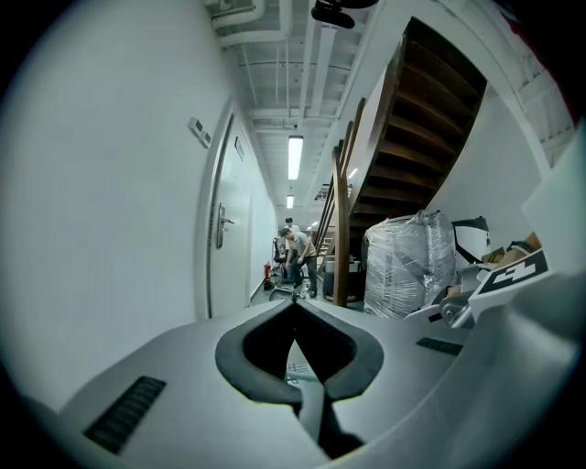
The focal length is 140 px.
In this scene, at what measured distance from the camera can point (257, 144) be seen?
210.6 centimetres

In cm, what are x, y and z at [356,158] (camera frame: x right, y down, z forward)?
(97.5, -112.8, 187.7)

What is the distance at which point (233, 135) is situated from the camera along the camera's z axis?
124.8cm

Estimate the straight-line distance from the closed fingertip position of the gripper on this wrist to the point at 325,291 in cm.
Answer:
232.9

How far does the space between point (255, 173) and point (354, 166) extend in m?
1.636

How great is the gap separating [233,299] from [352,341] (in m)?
1.812

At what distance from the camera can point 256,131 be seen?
1.826 m

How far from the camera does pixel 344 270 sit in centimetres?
184.3

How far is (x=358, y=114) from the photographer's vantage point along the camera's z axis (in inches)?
53.69

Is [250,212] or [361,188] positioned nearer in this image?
[361,188]

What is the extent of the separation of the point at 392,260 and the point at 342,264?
2.809ft

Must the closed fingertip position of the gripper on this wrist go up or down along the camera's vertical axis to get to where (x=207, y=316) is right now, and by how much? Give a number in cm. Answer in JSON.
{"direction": "down", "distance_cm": 66.3}

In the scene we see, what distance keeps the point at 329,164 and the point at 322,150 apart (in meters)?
0.385

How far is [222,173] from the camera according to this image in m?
1.171

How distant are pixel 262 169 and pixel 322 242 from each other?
1904mm

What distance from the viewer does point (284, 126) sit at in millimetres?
1847

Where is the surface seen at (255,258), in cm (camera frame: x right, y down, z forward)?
(-64.3, 46.2, 229.6)

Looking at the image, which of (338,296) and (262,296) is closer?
(338,296)

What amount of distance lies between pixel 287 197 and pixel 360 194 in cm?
184.3

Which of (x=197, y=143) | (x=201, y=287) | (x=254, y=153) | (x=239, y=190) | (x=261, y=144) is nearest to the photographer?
(x=197, y=143)

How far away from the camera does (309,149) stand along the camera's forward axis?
2.388 m

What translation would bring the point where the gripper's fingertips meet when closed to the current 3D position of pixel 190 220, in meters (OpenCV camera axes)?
(-0.723, -0.134, 0.724)

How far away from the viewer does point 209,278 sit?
1.051m

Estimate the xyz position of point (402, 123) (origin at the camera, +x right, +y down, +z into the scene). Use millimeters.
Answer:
(1215, -1215, 1053)

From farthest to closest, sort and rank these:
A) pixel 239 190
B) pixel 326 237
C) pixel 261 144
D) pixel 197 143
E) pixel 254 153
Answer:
pixel 326 237, pixel 261 144, pixel 254 153, pixel 239 190, pixel 197 143

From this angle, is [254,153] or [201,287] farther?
[254,153]

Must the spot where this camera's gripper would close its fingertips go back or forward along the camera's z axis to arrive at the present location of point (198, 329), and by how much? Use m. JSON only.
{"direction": "back", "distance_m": 0.055}
